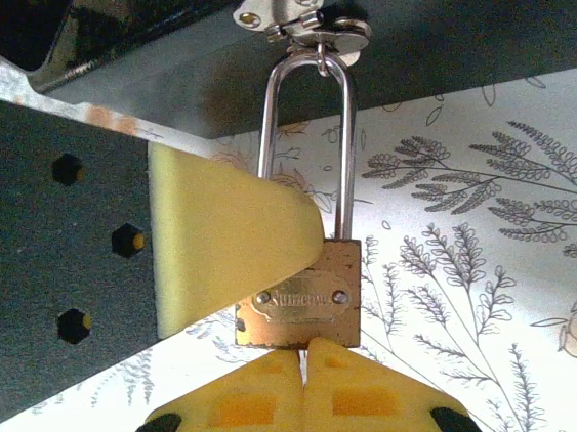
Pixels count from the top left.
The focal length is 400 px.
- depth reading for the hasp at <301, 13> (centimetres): 9.1
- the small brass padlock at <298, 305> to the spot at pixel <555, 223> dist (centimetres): 8.4
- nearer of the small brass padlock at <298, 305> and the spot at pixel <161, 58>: small brass padlock at <298, 305>
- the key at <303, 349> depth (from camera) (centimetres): 9.0
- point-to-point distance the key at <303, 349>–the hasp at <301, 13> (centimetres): 7.7
